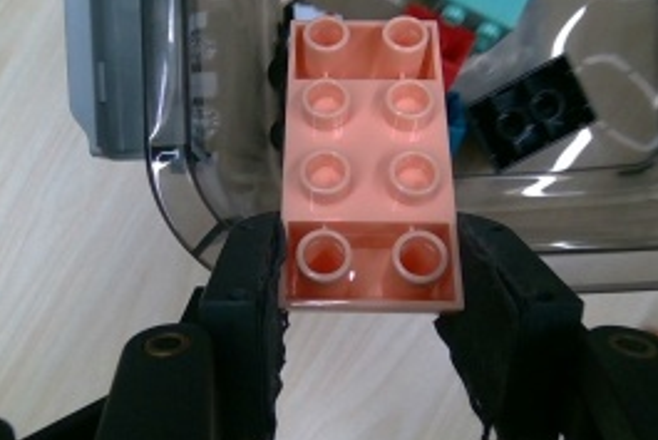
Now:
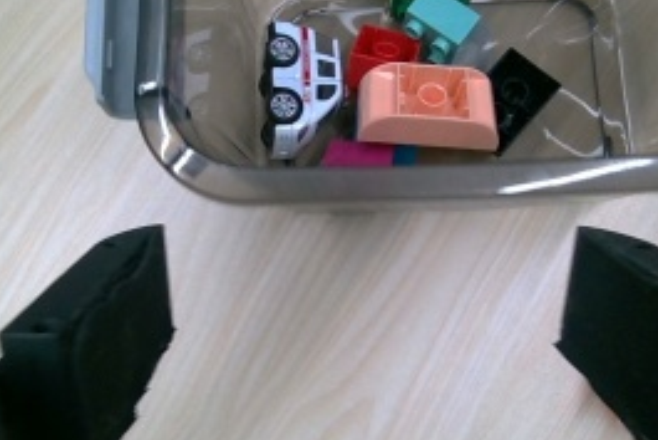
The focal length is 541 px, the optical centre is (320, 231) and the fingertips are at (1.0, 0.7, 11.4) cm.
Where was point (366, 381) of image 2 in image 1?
[391, 396]
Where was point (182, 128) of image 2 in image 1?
[202, 180]
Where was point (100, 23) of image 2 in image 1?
[87, 40]
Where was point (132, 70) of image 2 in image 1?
[139, 110]
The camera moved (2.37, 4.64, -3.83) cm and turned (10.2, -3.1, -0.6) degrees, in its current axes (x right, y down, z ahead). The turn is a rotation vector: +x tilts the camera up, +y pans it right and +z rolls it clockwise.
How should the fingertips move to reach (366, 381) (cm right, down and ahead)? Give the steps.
Same point in image 1: (391, 396)
Lens distortion: small
Corrected for the turn = (391, 396) rotated by (-10.2, 3.1, 0.6) degrees = (425, 512)
Disparity in y = 512 - 381 = 131 px
Pixels from centre = 512 - 231 = 281 px
Depth = (focal length * move down - pixels from centre * move ahead) / disparity = (541 * 4.64 - 281 * (-3.83)) / 131 = (2510.24 - (-1076.23)) / 131 = 3586.47 / 131 = 27.4 cm
Right of the camera = (x - centre x) * depth / focal length = (366 - 320) * 27.4 / 541 = 2.3 cm
Down from the camera = (y - centre y) * depth / focal length = (381 - 231) * 27.4 / 541 = 7.6 cm
Offset = (right, down, depth) - fingertips = (2.3, 7.6, 27.4) - (1.0, 0.7, 11.4) = (1.3, 6.9, 16.0) cm
If I closed now, would that point be between the fingertips? no
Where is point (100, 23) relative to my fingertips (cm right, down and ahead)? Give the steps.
Same point in image 1: (87, 40)
Lens distortion: small
Corrected for the turn = (87, 40) rotated by (-10.2, 3.1, 0.6) degrees = (132, 144)
Disparity in y = 144 - 23 = 121 px
Pixels from centre = 144 - 231 = -87 px
Depth = (focal length * move down - pixels from centre * move ahead) / disparity = (541 * 4.64 - (-87) * (-3.83)) / 121 = (2510.24 - 333.21) / 121 = 2177.03 / 121 = 18.0 cm
Right of the camera = (x - centre x) * depth / focal length = (100 - 320) * 18.0 / 541 = -7.3 cm
Down from the camera = (y - centre y) * depth / focal length = (23 - 231) * 18.0 / 541 = -6.9 cm
Offset = (right, down, depth) - fingertips = (-7.3, -6.9, 18.0) - (1.0, 0.7, 11.4) = (-8.3, -7.6, 6.6) cm
If I closed now, would that point be between the fingertips? no
